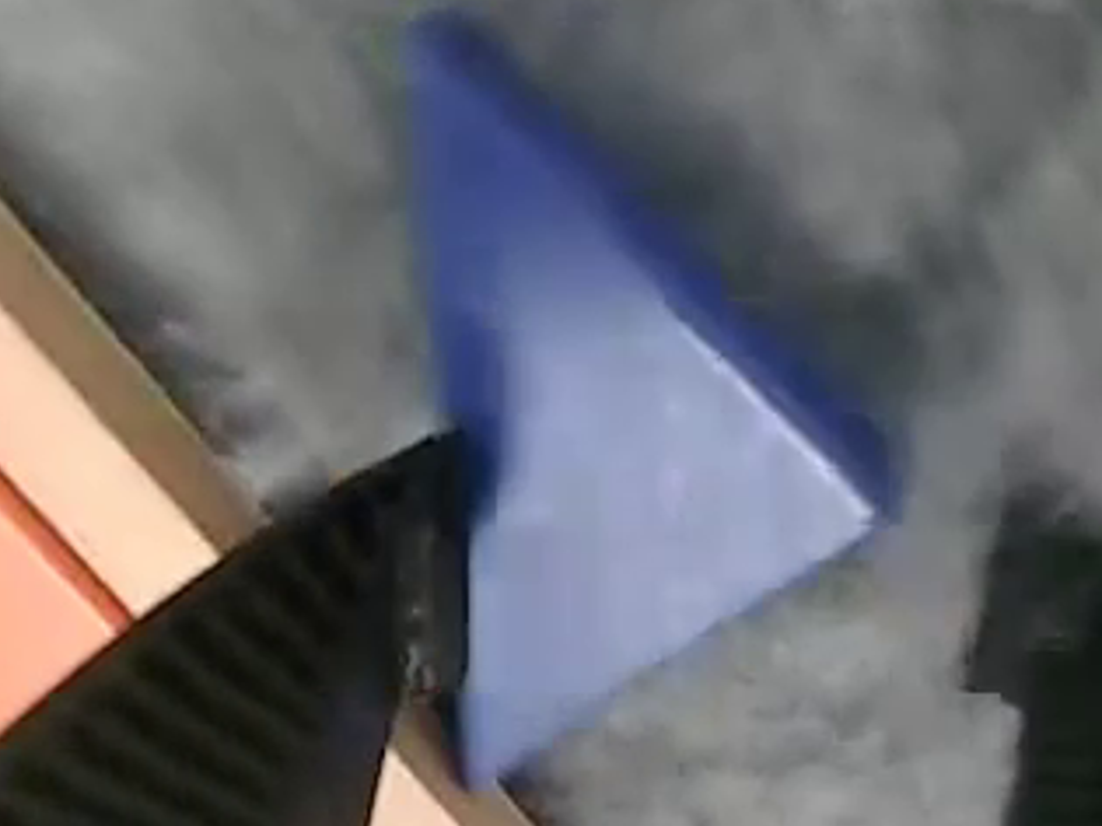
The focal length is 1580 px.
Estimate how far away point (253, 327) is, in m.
0.130
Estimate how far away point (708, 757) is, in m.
0.146
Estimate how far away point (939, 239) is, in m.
0.122
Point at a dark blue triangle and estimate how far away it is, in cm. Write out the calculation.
Pixel: (606, 383)
Edges: (443, 401), (821, 384)
Span in the image = √((821 − 443)² + (401 − 384)²) = 378 px
Physical span ≈ 2.8 cm
Distance from the camera = focal length × physical span ÷ span in the image = 1580 × 2.8 ÷ 378 = 11.7 cm
